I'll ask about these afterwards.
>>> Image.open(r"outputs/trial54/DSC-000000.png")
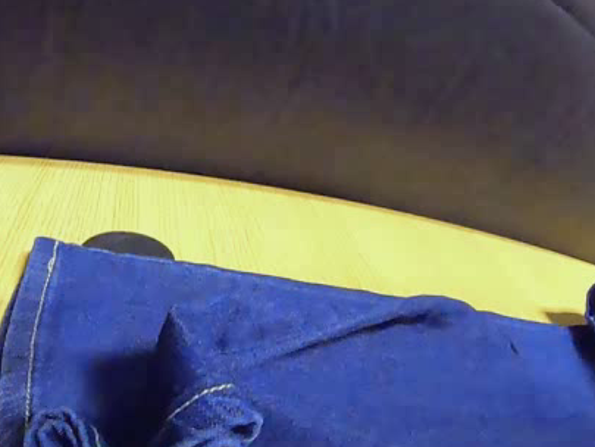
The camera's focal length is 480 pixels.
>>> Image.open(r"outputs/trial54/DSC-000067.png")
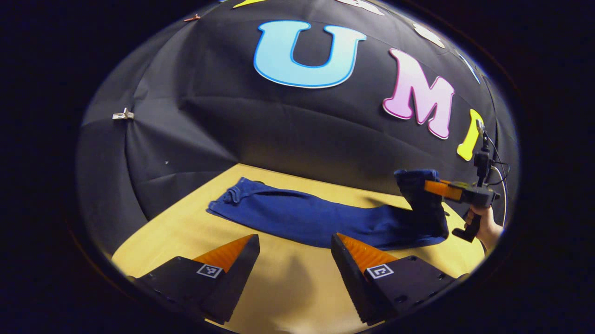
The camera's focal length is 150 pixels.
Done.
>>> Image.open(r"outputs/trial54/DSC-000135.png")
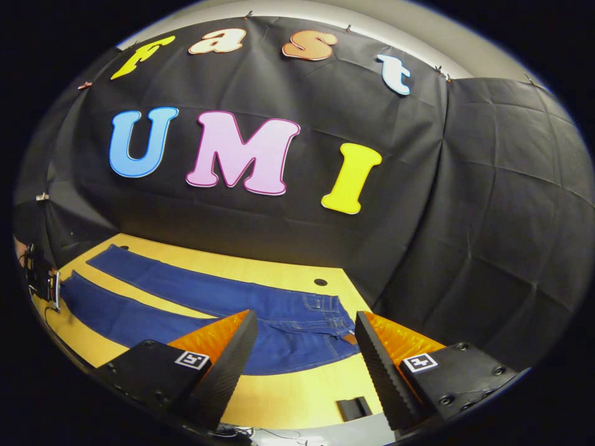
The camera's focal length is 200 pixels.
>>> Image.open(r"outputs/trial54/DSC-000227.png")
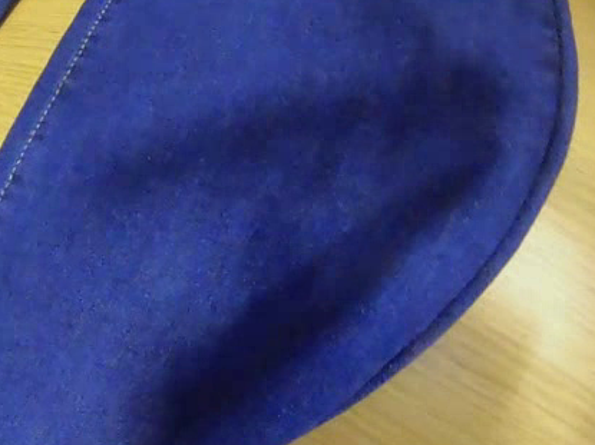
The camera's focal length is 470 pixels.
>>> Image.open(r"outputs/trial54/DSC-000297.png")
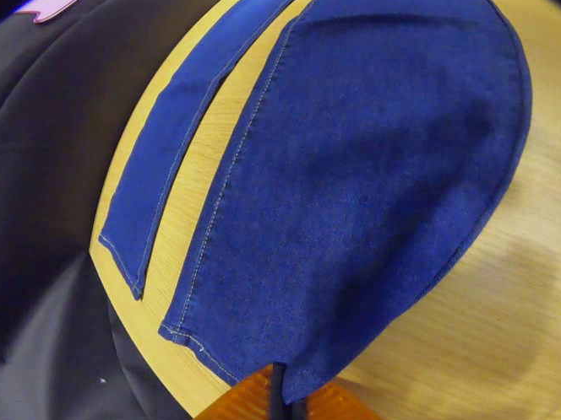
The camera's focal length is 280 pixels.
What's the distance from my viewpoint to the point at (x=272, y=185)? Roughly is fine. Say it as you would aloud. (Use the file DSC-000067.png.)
Forty-seven centimetres.

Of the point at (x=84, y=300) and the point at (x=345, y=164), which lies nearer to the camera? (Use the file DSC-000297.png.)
The point at (x=345, y=164).

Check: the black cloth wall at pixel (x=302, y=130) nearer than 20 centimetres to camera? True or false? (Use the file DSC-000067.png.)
False.

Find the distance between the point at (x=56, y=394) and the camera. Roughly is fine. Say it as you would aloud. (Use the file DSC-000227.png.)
Eleven centimetres.

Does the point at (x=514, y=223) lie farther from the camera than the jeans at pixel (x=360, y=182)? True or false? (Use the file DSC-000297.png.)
False.

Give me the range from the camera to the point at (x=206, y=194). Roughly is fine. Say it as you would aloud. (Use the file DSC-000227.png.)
Twelve centimetres.

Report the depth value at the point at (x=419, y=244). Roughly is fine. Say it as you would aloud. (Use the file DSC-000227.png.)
Ten centimetres.

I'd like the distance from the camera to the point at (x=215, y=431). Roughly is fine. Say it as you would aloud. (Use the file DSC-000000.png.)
Twelve centimetres.

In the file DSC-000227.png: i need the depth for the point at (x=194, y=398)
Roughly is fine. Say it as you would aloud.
Ten centimetres.

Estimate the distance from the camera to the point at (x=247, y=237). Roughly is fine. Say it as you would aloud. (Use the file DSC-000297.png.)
Fifteen centimetres.

